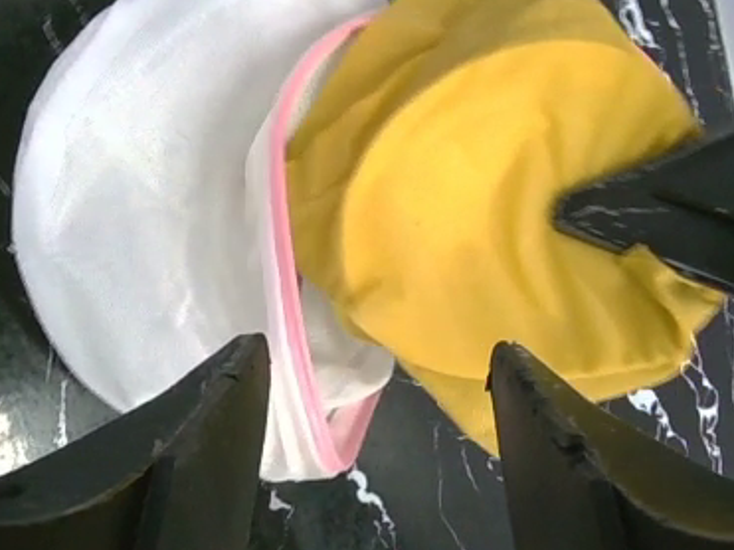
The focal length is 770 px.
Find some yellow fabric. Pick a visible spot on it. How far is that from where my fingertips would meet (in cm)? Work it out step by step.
Where the fingertips would meet: pixel (382, 358), depth ≈ 14.9 cm
Yellow fabric: pixel (475, 103), depth ≈ 25.1 cm
Forward = object depth − fingertip depth = 25.1 − 14.9 = 10.2 cm
Right of the fingertips ≈ 2.9 cm
Down from the fingertips ≈ -7.0 cm
Distance = √(forward² + right² + down²) = √(10.2² + 2.9² + (-7.0)²) = 12.7 cm
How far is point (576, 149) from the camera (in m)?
0.265
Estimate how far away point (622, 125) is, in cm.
26.2
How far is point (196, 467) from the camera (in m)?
0.094
